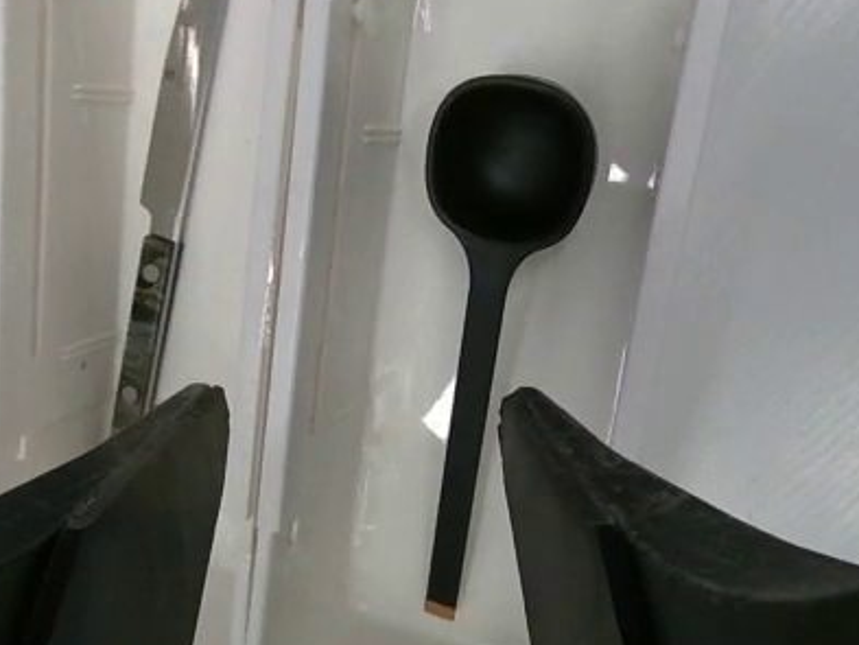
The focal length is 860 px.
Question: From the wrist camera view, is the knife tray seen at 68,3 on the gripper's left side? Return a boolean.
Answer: True

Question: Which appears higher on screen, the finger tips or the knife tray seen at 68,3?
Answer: The knife tray seen at 68,3

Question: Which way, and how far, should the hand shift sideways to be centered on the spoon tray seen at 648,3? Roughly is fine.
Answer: 0.08 m right

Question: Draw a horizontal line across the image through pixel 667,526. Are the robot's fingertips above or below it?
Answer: Above

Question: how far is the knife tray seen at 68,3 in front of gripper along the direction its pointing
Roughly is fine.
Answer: 0.15 m

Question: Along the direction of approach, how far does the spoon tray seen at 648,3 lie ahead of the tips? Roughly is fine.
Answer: 0.13 m

